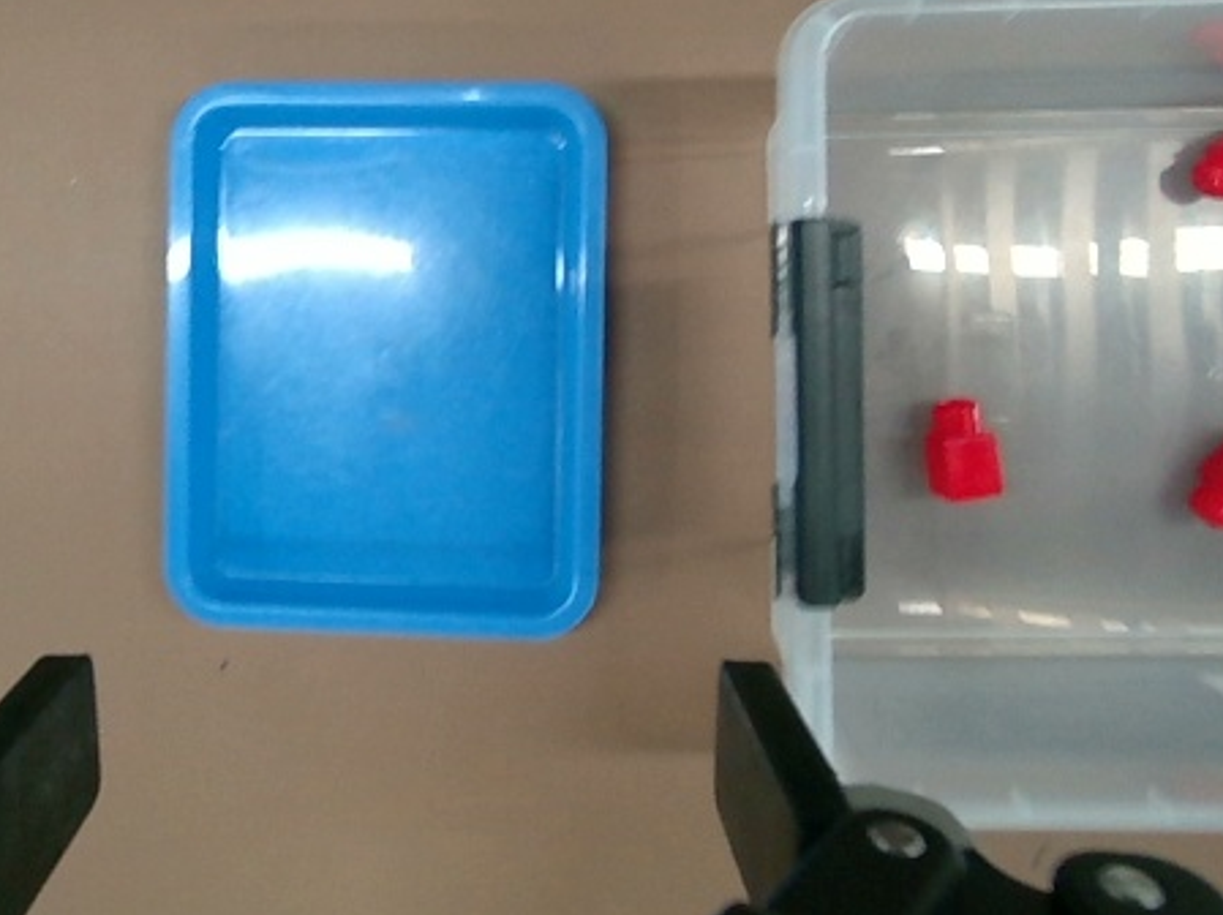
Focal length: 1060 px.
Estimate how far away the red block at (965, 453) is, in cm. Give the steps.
Actual size ≈ 5.9 cm
Edge pixels: (965, 398), (965, 499)
Size in pixels = 499 − 398 = 101 px
Depth = focal length × actual size / size in pixels = 1060 × 5.9 / 101 = 61.9 cm
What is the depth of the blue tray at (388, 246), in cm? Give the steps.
Actual size ≈ 32.9 cm
Edge pixels: (381, 629), (389, 84)
Size in pixels = √((389 − 381)² + (629 − 84)²) = 545 px
Depth = focal length × actual size / size in pixels = 1060 × 32.9 / 545 = 64.0 cm
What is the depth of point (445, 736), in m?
0.662
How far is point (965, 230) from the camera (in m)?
0.638
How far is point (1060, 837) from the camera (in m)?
0.638
